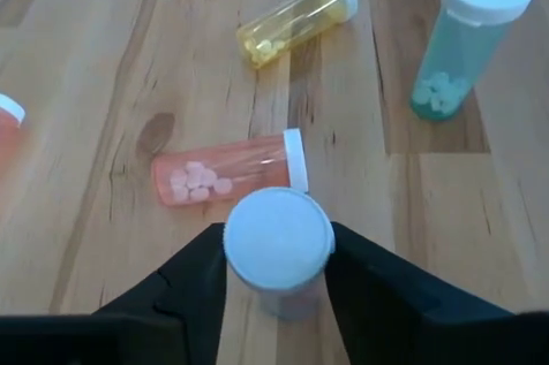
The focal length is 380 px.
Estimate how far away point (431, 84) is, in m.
0.16
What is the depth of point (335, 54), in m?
0.20
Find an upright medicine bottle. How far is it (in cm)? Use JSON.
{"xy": [277, 242], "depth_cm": 8.3}
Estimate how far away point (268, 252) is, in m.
0.08
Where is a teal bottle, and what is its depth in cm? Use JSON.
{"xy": [468, 36], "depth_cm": 12.9}
